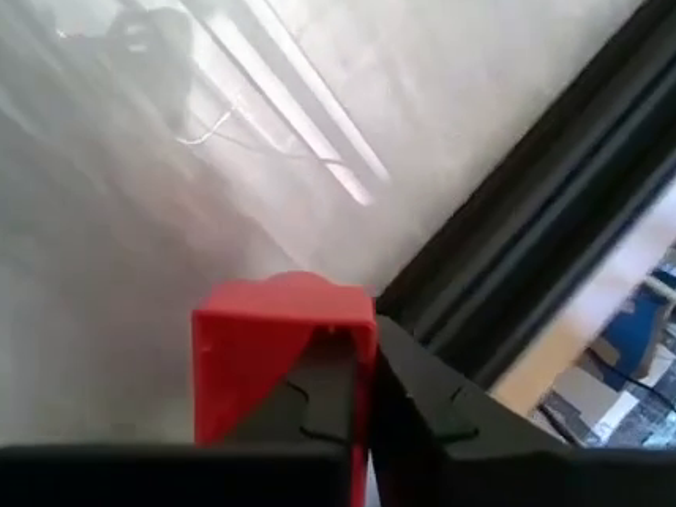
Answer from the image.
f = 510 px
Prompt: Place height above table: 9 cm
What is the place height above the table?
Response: 9 cm

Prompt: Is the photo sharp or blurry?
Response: It is rather blurry, with soft edges on most things.

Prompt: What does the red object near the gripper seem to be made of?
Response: It seems to be made of plastic.

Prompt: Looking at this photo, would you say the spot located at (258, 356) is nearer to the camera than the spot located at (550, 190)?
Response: yep

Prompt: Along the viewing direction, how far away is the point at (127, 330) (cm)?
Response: 11.6

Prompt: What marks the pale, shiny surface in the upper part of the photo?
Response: It has bright, slanted streaks that look like reflections of lights.

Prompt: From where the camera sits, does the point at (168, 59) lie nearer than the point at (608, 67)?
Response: yep

